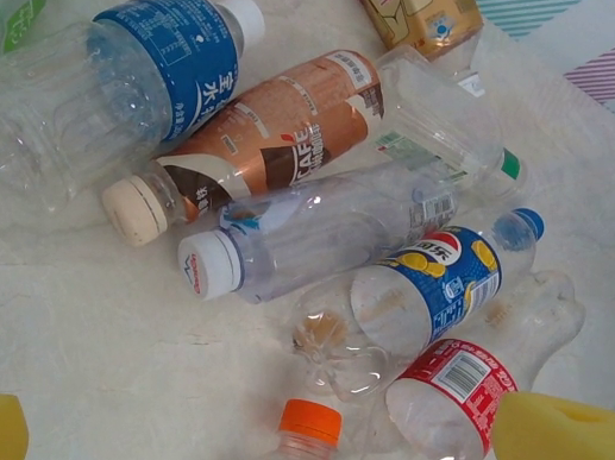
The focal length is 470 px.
### Suppose the frame gets spun around a half turn. Would the blue-labelled bottle @ [167, 51] then be to the right or left of the brown coffee-labelled bottle @ [274, 146]? Answer in JSON.
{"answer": "right"}

### If you number the objects in this photo along a horizontal line so that the brown coffee-labelled bottle @ [274, 146] gets a smaller number than the blue-labelled bottle @ [167, 51], do you start counting from the left or right? Answer in JSON.
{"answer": "right"}

